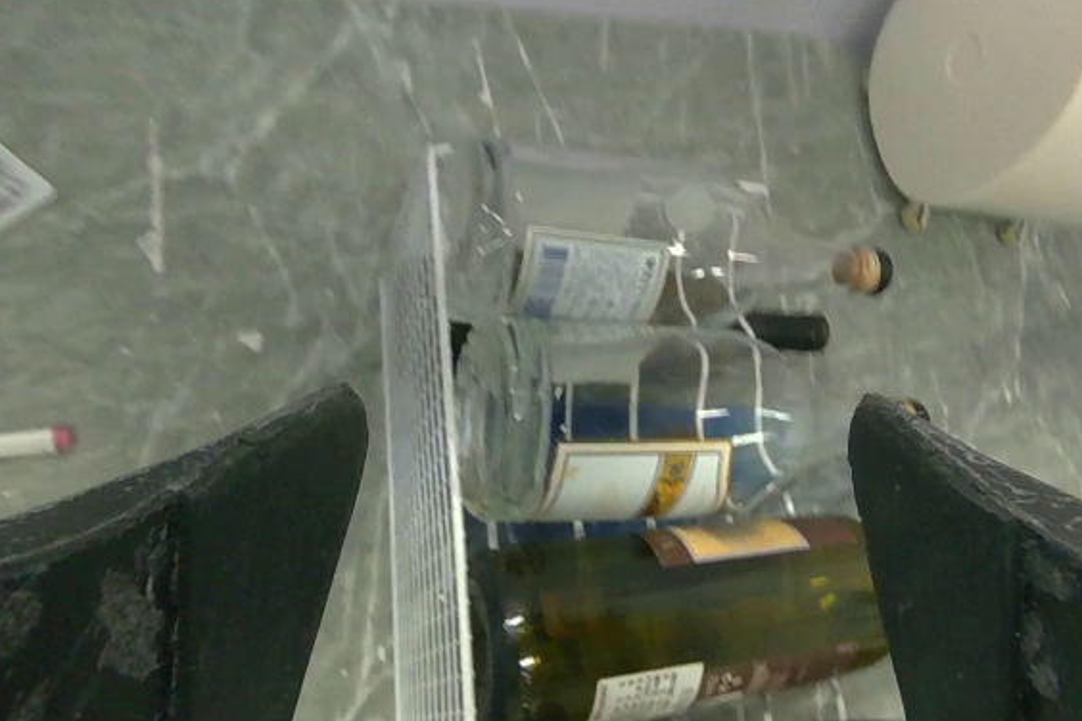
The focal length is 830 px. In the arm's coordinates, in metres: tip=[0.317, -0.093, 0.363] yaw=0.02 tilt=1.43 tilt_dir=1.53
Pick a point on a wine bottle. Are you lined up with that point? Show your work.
Wine bottle: pixel (632, 626)
Where the gripper would land if lowered vertically: (356, 645)
Offset right in the picture ≈ 0.082 m
Offset up in the picture ≈ -0.008 m (measured in the arm's xy plane; from this camera angle, the point appears above the landing spot)
Picture right, in the arm's axes = (cos(yaw), sin(yaw)) = (cos(0.02), sin(0.02)) = (1.000, 0.020)
Picture up, in the arm's axes = (-sin(yaw), cos(yaw)) = (-0.020, 1.000)
Move = offset right × picture right + offset up × picture up = 0.082 × (1.000, 0.020) + (-0.008) × (-0.020, 1.000) = (0.082, -0.006) m
Goal = tip + move = (0.317, -0.093) + (0.082, -0.006) = (0.399, -0.099) m
Length of the move = √(0.082² + (-0.006)²) = 0.082 m
Lined up (within 0.02 m)? 0.082 ≥ 0.02, so no
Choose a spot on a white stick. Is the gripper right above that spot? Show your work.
White stick: pixel (50, 440)
Where the gripper would land if lowered vertically: (356, 645)
Offset right in the picture ≈ -0.163 m
Offset up in the picture ≈ 0.083 m
Picture right, in the arm's axes = (cos(yaw), sin(yaw)) = (cos(0.02), sin(0.02)) = (1.000, 0.020)
Picture up, in the arm's axes = (-sin(yaw), cos(yaw)) = (-0.020, 1.000)
Move = offset right × picture right + offset up × picture up = -0.163 × (1.000, 0.020) + 0.083 × (-0.020, 1.000) = (-0.165, 0.080) m
Goal = tip + move = (0.317, -0.093) + (-0.165, 0.080) = (0.152, -0.013) m
Length of the move = √((-0.165)² + 0.080²) = 0.183 m
Lined up (within 0.02 m)? 0.183 ≥ 0.02, so no
